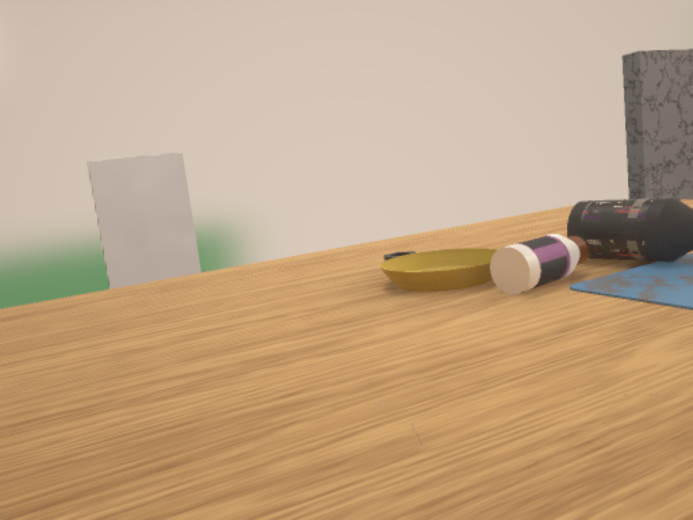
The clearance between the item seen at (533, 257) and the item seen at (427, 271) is 1.5 centimeters.
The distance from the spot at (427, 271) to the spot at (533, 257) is 10.1 centimeters.
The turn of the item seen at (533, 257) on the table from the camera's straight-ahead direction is 54 degrees.
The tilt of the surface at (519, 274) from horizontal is 90 degrees.
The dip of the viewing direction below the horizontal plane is 9 degrees.
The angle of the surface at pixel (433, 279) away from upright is 34 degrees.
